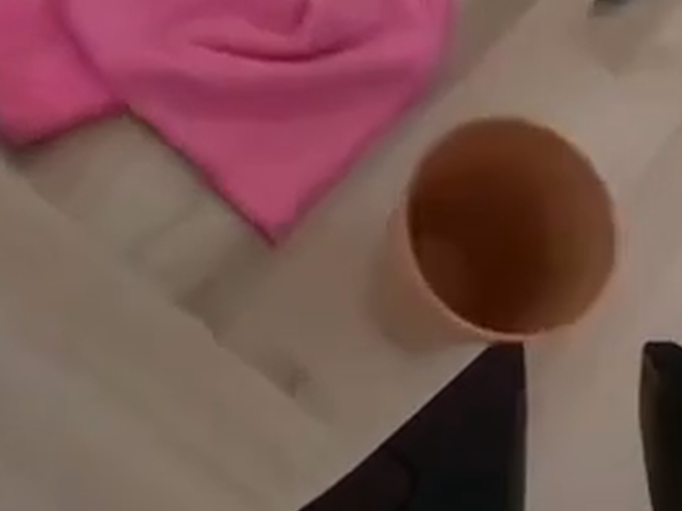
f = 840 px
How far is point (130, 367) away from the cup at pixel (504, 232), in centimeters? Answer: 17.2
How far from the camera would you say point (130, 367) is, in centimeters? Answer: 34.6
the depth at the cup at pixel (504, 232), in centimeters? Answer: 39.3
